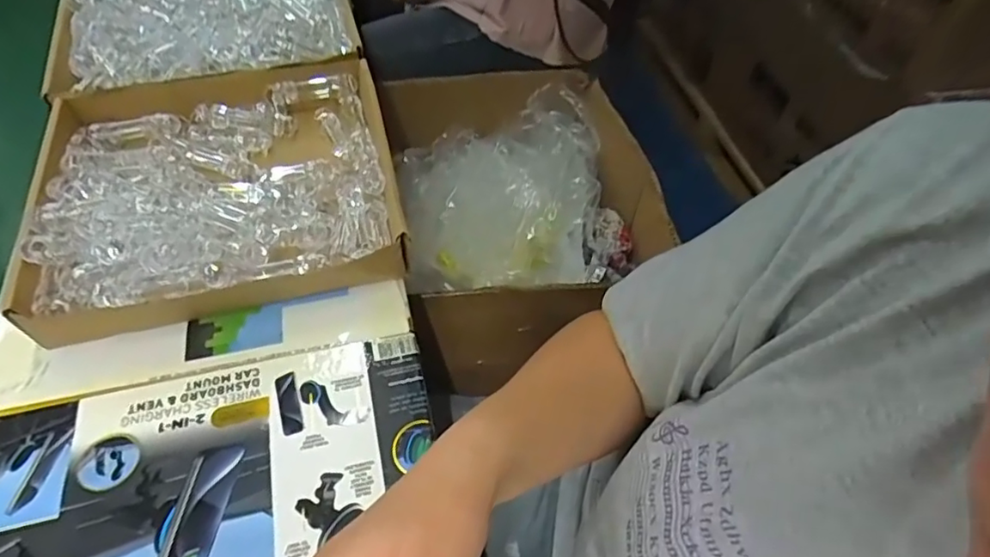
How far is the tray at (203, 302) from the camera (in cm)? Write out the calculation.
Endpoints: (0, 300), (404, 218)
Actual size ~ 38.8 cm
Apparent size = sqrt((404 - 0)**2 + (300 - 218)**2) = 412 px
Focal length ~ 580 px
Depth = focal length * actual size / apparent size = 580 * 38.8 / 412 = 54.6 cm
